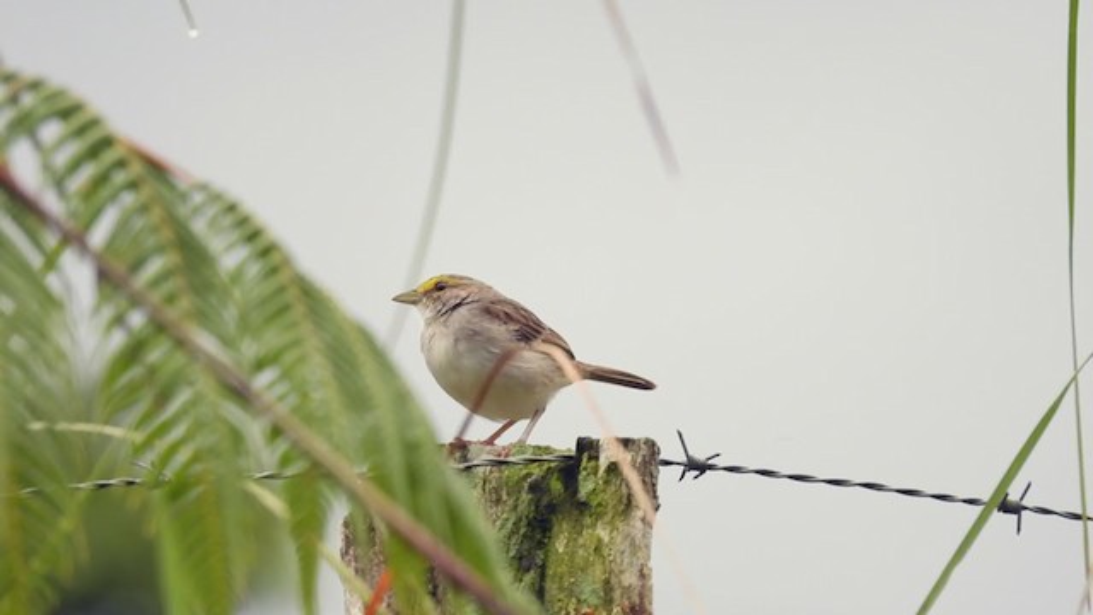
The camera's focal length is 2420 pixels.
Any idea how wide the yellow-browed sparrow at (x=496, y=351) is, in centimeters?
Around 6 cm, I'd say.
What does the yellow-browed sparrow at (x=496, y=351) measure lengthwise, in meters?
Best guess, 0.13 m.
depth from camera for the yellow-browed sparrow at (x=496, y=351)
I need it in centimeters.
Approximately 116 cm.
